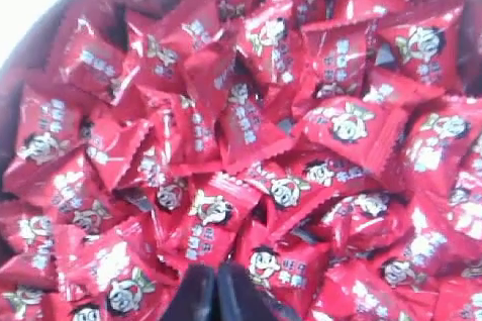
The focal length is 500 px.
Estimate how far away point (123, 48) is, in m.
0.20
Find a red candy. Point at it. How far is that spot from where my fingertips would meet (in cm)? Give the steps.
Where the fingertips would meet: at (216, 298), depth ≈ 12.0 cm
Red candy: at (420, 33), depth ≈ 18.6 cm
Forward = object depth - fingertip depth = 18.6 - 12.0 = 6.6 cm
Right of the fingertips ≈ 7.6 cm
Down from the fingertips ≈ -8.1 cm
Distance = √(forward² + right² + down²) = √(6.6² + 7.6² + (-8.1)²) = 12.9 cm
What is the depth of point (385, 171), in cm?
18.1
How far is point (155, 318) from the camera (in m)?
0.17
